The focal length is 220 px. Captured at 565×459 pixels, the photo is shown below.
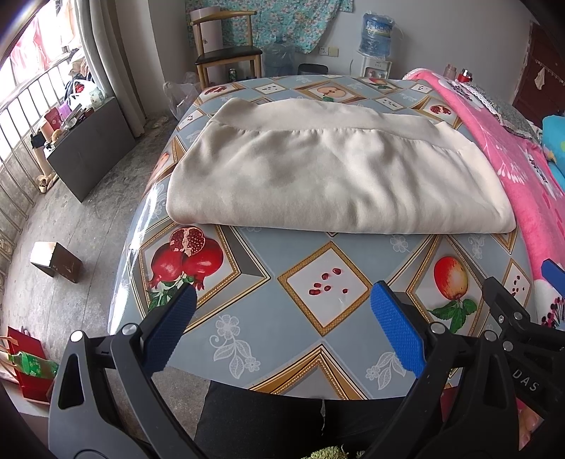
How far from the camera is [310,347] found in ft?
0.54

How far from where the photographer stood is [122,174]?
39.68 inches

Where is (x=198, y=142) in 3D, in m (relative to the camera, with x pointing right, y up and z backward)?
(-0.120, 0.114, -0.271)

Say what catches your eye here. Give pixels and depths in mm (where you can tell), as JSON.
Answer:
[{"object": "water dispenser", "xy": [376, 39]}, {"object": "fruit-print cloth", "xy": [268, 268], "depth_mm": 205}, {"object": "cream-coloured garment", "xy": [335, 177], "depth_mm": 237}, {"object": "small box", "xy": [57, 261]}, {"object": "wooden chair", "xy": [226, 53], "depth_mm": 1027}]

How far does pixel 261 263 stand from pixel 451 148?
1.262ft

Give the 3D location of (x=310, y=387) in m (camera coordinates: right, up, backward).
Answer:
(0.022, -0.139, -0.145)

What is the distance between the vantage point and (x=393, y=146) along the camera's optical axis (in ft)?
0.87

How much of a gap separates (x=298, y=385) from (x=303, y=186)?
191mm

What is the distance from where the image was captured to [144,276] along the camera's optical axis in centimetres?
19.7

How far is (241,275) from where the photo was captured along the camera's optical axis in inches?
7.89

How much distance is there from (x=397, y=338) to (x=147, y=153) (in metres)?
1.45

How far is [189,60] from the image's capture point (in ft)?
4.19

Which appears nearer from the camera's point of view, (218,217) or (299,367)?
(299,367)

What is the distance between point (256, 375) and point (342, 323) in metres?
0.09

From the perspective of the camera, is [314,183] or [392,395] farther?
[314,183]

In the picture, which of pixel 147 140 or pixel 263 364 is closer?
pixel 263 364

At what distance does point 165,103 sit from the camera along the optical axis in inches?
50.56

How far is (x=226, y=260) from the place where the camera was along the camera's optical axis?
210mm
